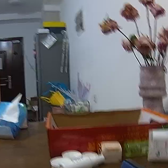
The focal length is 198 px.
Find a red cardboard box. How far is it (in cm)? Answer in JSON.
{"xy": [94, 138], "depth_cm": 44.1}
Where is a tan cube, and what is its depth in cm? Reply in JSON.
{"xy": [110, 151], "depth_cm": 40.1}
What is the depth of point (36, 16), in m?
4.614
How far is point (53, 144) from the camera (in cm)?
44.0
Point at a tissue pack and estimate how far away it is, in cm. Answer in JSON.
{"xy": [6, 121], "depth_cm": 58.9}
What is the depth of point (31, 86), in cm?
507.6
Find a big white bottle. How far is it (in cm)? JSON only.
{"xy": [167, 144], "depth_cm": 36.2}
